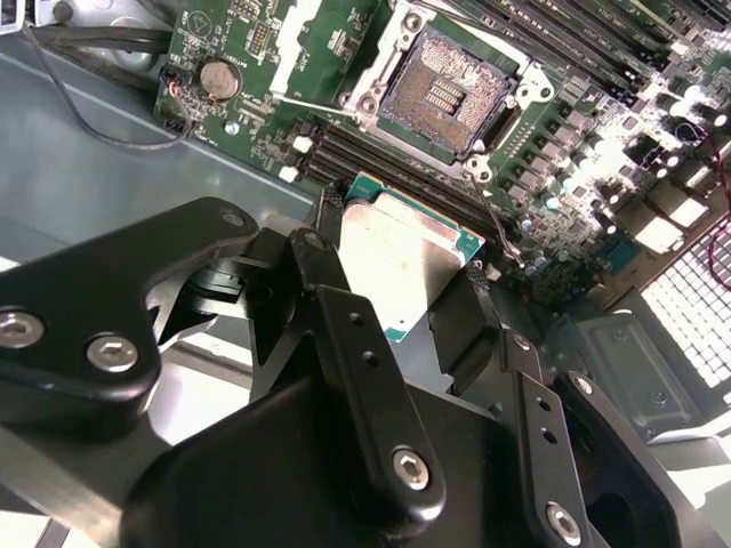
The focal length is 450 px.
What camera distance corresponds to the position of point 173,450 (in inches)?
2.42

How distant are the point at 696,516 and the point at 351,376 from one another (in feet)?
0.247

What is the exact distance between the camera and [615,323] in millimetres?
270

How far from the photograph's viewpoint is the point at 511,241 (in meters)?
0.291

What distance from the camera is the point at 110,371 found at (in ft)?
0.199

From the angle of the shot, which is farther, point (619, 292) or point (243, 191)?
point (619, 292)

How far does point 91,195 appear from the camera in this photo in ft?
0.649

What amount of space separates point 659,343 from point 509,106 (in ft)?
0.515

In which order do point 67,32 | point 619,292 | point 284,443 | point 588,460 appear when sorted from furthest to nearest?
point 619,292 > point 67,32 > point 588,460 > point 284,443

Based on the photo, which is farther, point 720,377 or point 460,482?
point 720,377

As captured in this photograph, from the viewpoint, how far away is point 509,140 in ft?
0.862

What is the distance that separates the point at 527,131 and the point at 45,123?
0.253 meters

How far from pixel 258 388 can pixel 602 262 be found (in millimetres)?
277

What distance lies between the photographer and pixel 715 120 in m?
0.245

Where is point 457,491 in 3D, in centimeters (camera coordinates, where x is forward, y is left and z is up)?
(7.3, -1.5, -3.6)

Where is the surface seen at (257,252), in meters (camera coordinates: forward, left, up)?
(0.110, 0.026, 0.005)

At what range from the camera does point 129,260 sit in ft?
0.262

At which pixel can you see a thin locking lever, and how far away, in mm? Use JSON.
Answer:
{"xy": [314, 103], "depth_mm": 254}
